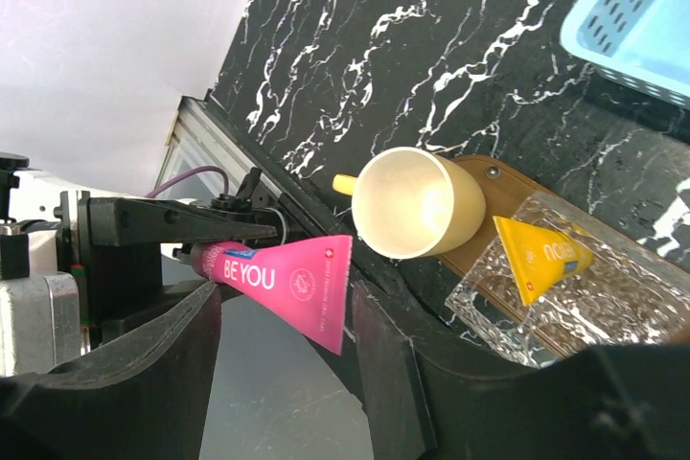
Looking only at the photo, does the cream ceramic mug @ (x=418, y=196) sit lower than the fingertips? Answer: No.
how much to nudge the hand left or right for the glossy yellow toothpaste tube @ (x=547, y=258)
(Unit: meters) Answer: 0.15 meters to the right.
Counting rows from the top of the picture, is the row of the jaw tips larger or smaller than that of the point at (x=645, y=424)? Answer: The row number is smaller for the jaw tips.
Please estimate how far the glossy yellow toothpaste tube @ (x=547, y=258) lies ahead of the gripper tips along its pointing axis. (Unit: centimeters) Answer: Approximately 5 centimeters.
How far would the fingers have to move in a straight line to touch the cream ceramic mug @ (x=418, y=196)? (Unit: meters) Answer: Close to 0.21 meters.
